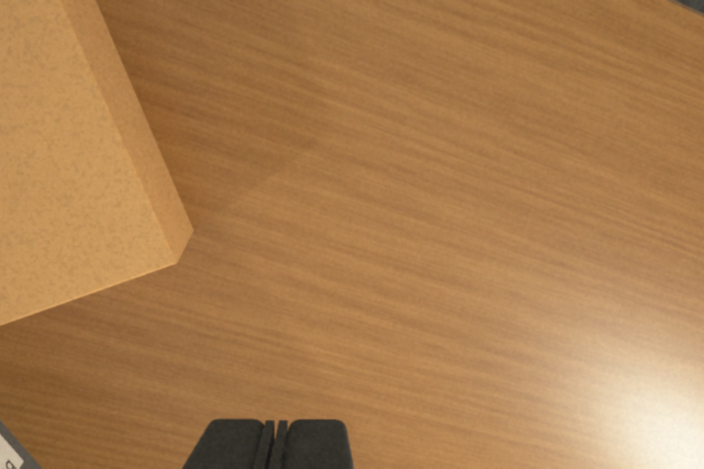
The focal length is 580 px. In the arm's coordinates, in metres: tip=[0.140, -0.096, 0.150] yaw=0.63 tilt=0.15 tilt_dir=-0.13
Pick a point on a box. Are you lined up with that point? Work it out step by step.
Box: pixel (36, 164)
Where the gripper would land: (274, 241)
Offset right in the picture ≈ -0.071 m
Offset up in the picture ≈ 0.038 m
Picture right, in the arm's axes = (cos(yaw), sin(yaw)) = (cos(0.63), sin(0.63)) = (0.808, 0.589)
Picture up, in the arm's axes = (-sin(yaw), cos(yaw)) = (-0.589, 0.808)
Move = offset right * picture right + offset up * picture up = -0.071 * (0.808, 0.589) + 0.038 * (-0.589, 0.808) = (-0.080, -0.011) m
New position = tip + move = (0.140, -0.096) + (-0.080, -0.011) = (0.060, -0.107) m
Distance to move = sqrt((-0.080)^2 + (-0.011)^2) = 0.081 m
Lined up (within 0.02 m)? 0.081 >= 0.02, so no
